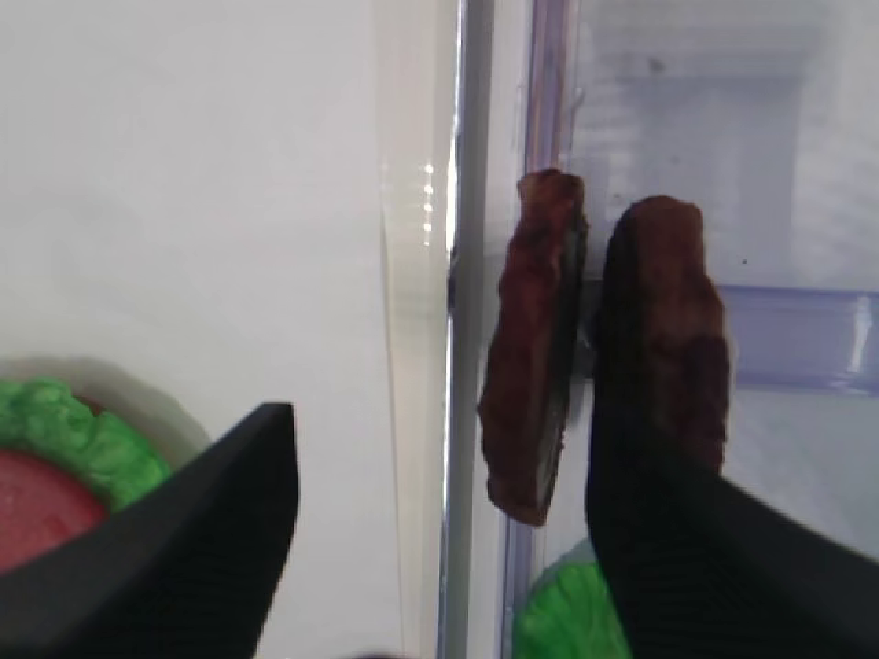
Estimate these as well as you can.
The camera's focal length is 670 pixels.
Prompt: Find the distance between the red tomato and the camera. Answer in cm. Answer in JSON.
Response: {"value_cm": 22.3}

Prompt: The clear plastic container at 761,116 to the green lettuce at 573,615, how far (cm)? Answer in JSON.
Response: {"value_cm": 17.7}

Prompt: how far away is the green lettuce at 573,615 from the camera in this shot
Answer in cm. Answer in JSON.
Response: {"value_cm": 23.5}

